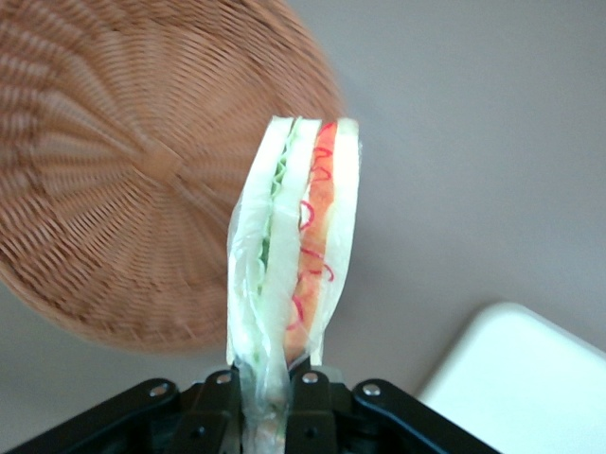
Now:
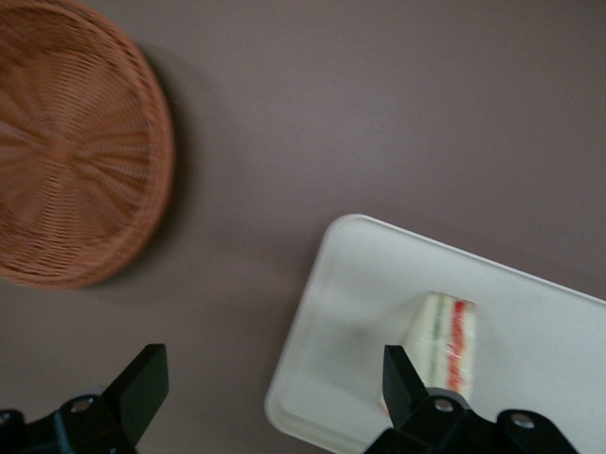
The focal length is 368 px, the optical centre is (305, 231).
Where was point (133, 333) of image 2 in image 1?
hidden
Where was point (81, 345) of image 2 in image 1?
hidden
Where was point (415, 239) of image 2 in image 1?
[568, 342]
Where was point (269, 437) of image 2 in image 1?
out of view
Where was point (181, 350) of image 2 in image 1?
hidden
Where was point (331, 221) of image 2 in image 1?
[483, 308]
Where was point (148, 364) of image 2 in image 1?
on the gripper
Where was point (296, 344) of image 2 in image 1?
hidden
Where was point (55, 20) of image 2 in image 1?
out of view
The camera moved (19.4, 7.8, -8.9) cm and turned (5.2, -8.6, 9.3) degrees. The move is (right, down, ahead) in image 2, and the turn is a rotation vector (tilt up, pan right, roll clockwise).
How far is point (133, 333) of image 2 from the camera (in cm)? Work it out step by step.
In image 1: hidden, so can't triangulate
Depth ≈ 43.5 cm
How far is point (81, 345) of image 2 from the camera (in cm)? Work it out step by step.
In image 1: hidden, so can't triangulate
Depth ≈ 44.7 cm
